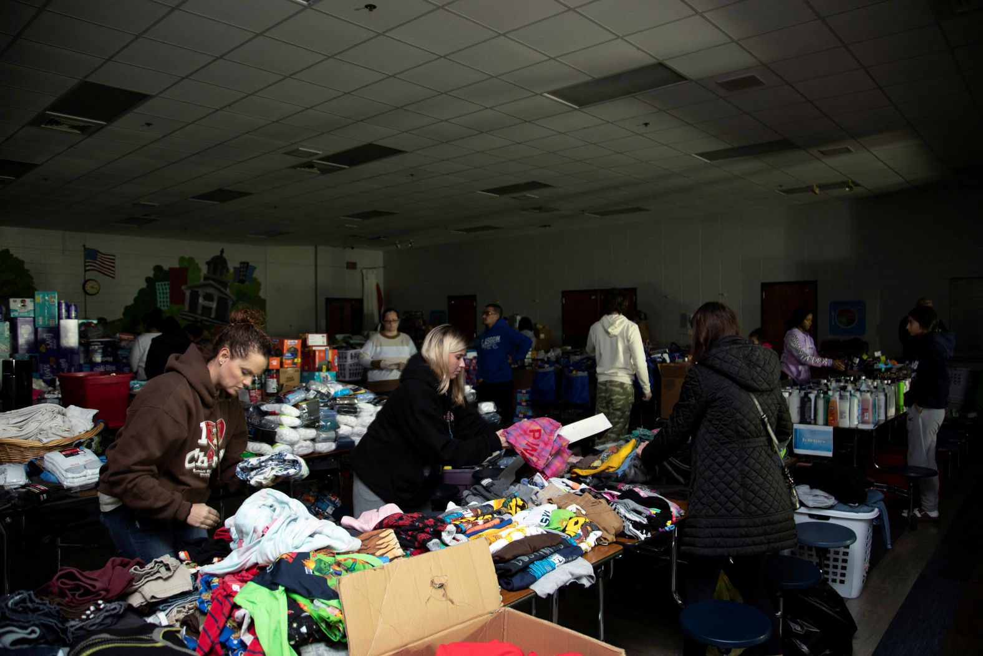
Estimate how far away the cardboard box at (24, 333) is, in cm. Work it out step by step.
Opposite edges: (22, 317), (24, 354)
True size: about 31.4 cm
Size in the image = sqrt((24 - 22)^2 + (354 - 317)^2) = 37 px
Focal length: about 660 px
Distance from the camera = focal length * true size / size in the image = 660 * 31.4 / 37 = 560.1 cm
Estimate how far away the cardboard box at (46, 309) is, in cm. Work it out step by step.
Opposite edges: (46, 291), (46, 327)
True size: about 31.4 cm
Size in the image = 327 - 291 = 36 px
Distance from the camera = focal length * true size / size in the image = 660 * 31.4 / 36 = 575.7 cm
